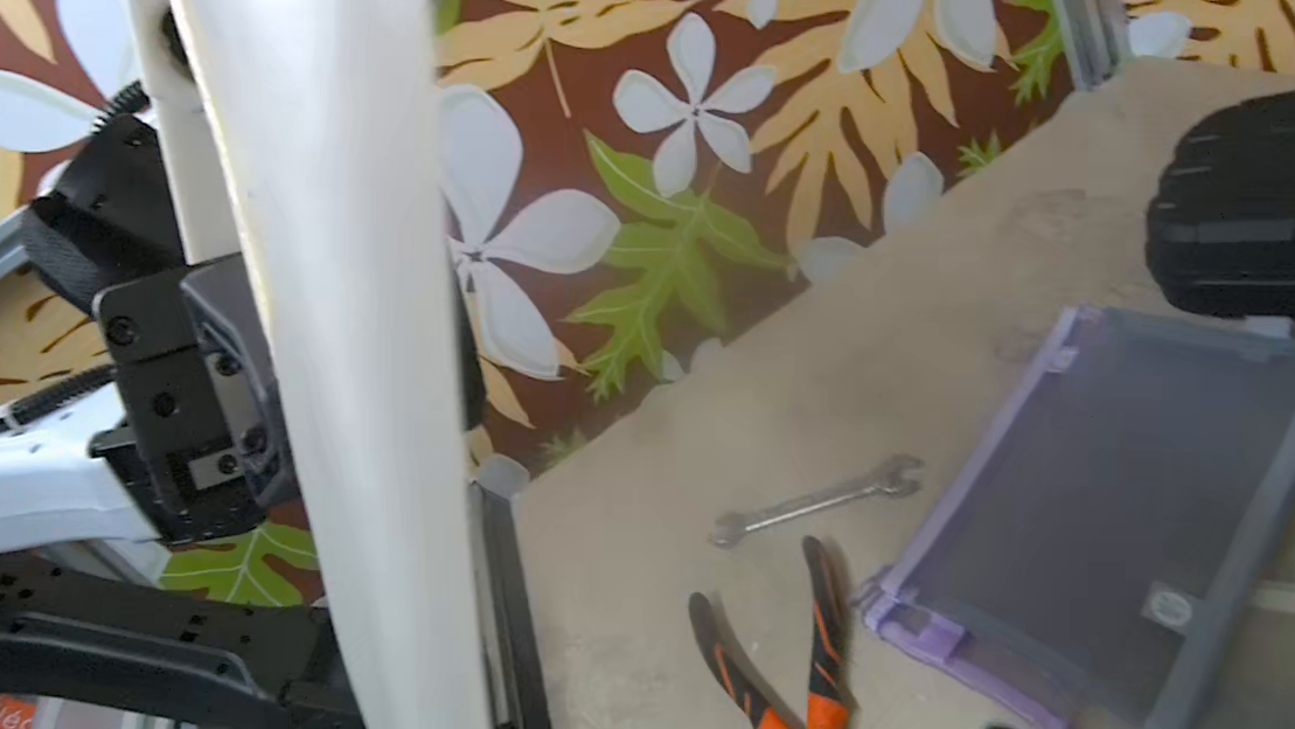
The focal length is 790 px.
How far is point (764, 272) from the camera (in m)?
0.775
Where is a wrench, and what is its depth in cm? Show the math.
Location: (895, 476)
Endpoints: (710, 538), (922, 468)
Size in pixels = sqrt((922 - 710)^2 + (538 - 468)^2) = 223 px
True size: about 15.1 cm
Distance from the camera = focal length * true size / size in pixels = 790 * 15.1 / 223 = 53.5 cm
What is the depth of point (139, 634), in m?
0.421
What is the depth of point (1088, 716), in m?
0.361
